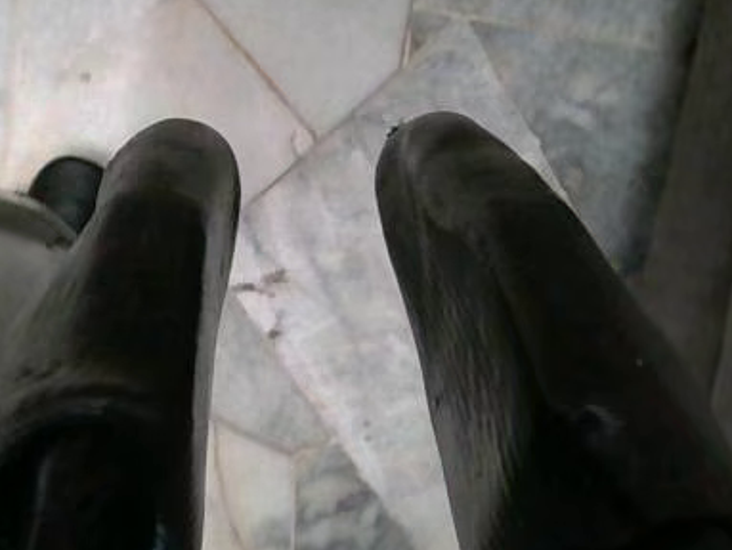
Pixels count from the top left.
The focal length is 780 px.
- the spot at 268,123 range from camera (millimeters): 620
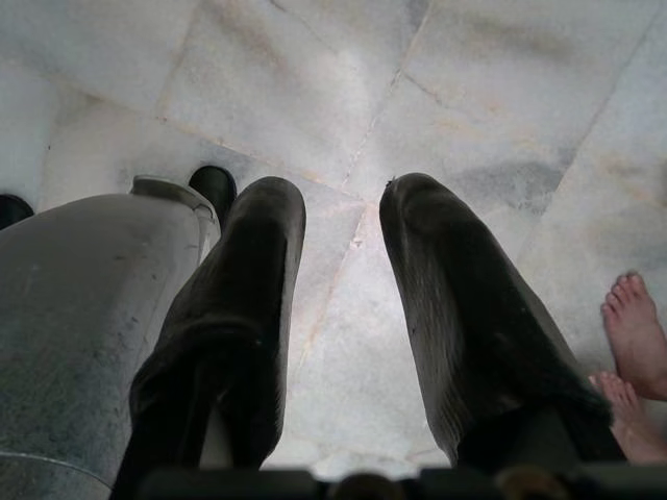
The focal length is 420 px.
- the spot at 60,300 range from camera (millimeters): 121
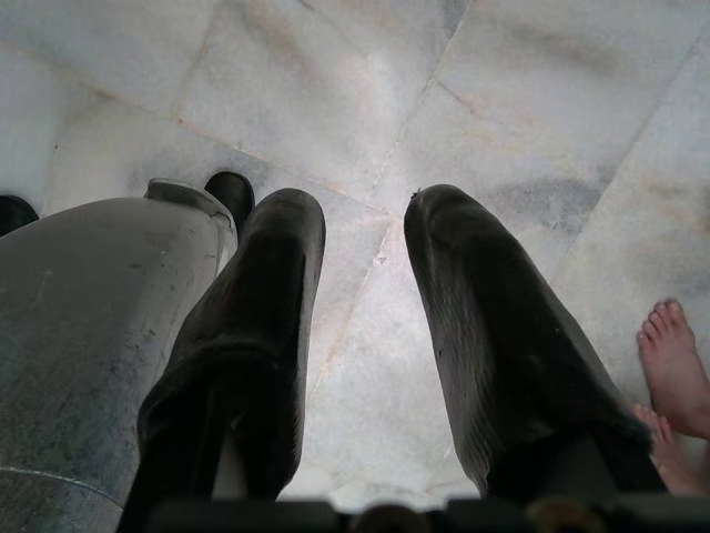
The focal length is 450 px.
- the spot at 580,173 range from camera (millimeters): 667
